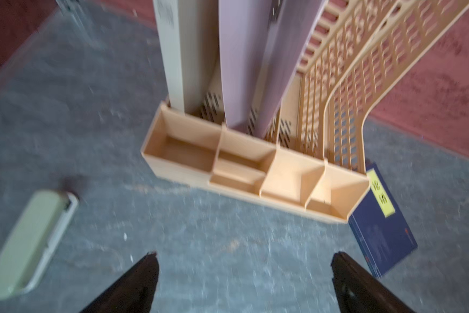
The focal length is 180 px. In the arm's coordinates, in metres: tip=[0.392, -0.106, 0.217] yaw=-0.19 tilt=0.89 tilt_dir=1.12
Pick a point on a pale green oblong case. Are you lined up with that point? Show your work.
Pale green oblong case: pixel (30, 242)
Spot straight below the gripper: (205, 245)
Offset right in the picture ≈ -0.192 m
Offset up in the picture ≈ 0.008 m
Picture right, in the arm's axes = (cos(yaw), sin(yaw)) = (cos(-0.19), sin(-0.19)) = (0.982, -0.189)
Picture up, in the arm's axes = (-sin(yaw), cos(yaw)) = (0.189, 0.982)
Move = offset right · picture right + offset up · picture up = -0.192 · (0.982, -0.189) + 0.008 · (0.189, 0.982) = (-0.187, 0.044) m
Goal = tip + move = (0.392, -0.106) + (-0.187, 0.044) = (0.205, -0.062) m
Length of the move = √((-0.187)² + 0.044²) = 0.192 m
Lined up (within 0.02 m)? 0.192 ≥ 0.02, so no
